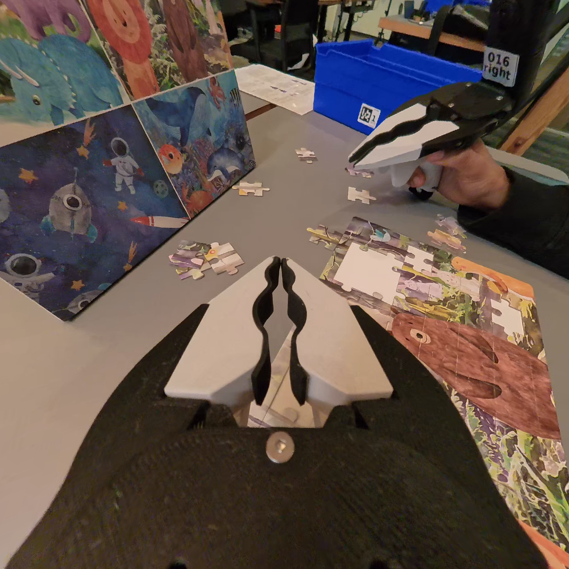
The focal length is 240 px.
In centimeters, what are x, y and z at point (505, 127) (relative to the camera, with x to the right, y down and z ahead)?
(251.2, -178.7, 271.8)

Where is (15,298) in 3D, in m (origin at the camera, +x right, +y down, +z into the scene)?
(-0.223, 0.012, 0.198)

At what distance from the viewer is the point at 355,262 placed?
0.873 feet

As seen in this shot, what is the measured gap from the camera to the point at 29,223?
6.24 inches

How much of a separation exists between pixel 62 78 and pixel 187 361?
0.22 meters

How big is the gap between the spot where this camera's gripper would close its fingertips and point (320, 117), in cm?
50.1

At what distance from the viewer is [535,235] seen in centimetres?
28.5

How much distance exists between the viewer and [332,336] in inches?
3.22

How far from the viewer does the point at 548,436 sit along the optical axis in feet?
0.59

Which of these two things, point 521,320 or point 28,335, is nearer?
point 28,335

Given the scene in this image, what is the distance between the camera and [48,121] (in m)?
0.16

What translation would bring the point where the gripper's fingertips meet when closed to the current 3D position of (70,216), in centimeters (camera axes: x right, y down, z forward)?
(-15.9, -3.6, 2.4)

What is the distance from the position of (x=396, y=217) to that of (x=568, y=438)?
26.2 centimetres

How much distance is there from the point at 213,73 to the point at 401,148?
0.713ft

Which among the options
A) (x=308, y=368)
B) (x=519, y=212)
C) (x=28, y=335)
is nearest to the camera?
(x=308, y=368)

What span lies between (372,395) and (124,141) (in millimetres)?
254

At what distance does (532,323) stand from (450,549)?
302mm

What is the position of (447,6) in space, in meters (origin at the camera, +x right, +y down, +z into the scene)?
(0.714, -1.213, 1.042)

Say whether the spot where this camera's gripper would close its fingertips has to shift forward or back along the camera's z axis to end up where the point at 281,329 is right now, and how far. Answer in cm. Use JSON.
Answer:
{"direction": "forward", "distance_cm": 5.6}

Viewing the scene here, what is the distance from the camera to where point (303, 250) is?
0.27 meters

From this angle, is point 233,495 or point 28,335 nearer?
point 233,495

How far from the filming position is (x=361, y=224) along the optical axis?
30.7 cm

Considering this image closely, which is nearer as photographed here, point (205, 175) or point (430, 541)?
point (430, 541)

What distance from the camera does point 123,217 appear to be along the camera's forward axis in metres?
0.21

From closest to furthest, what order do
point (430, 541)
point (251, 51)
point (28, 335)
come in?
point (430, 541) < point (28, 335) < point (251, 51)

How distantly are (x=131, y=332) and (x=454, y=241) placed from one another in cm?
37.2

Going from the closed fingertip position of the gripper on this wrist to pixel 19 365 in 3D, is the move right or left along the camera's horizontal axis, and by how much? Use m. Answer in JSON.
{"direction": "left", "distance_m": 0.188}
